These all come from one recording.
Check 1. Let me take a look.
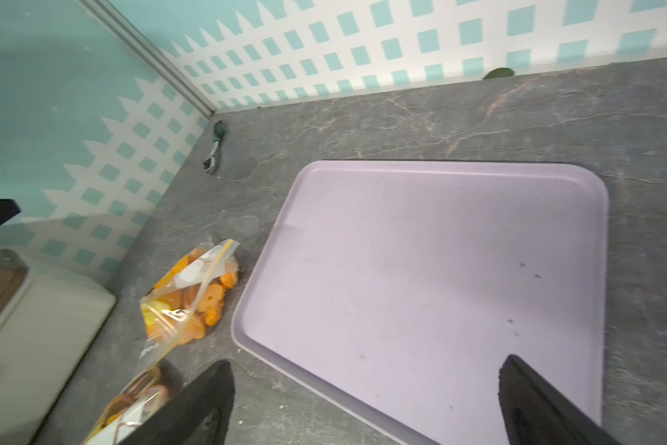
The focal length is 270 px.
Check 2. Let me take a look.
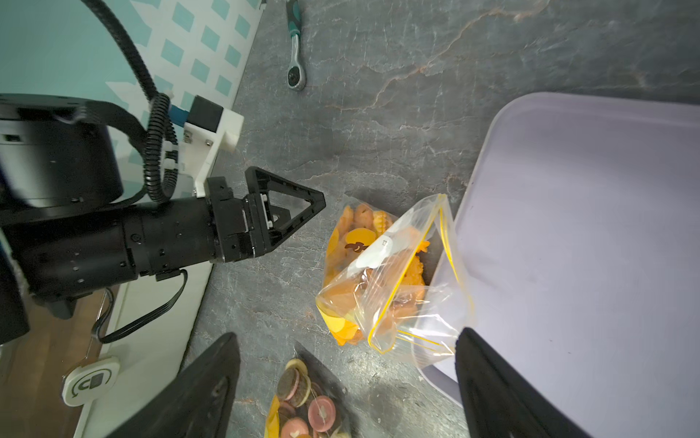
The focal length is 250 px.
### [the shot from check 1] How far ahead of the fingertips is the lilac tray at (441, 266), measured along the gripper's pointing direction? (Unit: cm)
17.7 centimetres along the approach axis.

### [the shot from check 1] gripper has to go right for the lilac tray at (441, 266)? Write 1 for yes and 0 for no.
1

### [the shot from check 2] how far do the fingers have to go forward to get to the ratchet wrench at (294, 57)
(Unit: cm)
Roughly 37.3 centimetres ahead of the tips.

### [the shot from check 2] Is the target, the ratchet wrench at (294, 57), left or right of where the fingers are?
It's left for the ratchet wrench at (294, 57).

